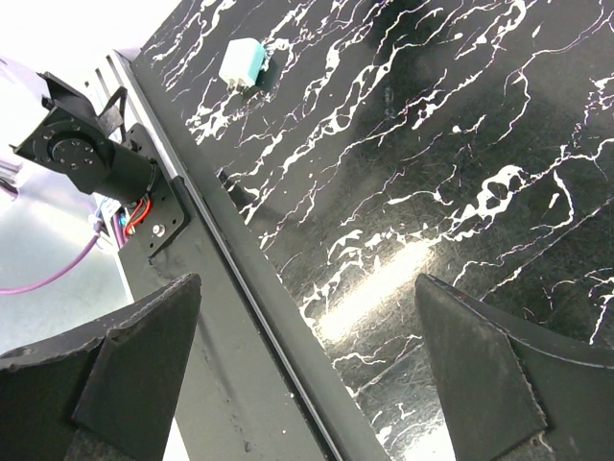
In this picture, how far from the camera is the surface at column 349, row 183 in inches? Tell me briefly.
It's roughly 13.1 inches from the lens.
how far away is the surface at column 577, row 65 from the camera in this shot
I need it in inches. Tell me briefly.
Around 10.6 inches.
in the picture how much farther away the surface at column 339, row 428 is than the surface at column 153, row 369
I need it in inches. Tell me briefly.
The surface at column 339, row 428 sits 7.0 inches further back.
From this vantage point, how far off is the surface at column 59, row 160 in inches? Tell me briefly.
I'd say 14.0 inches.
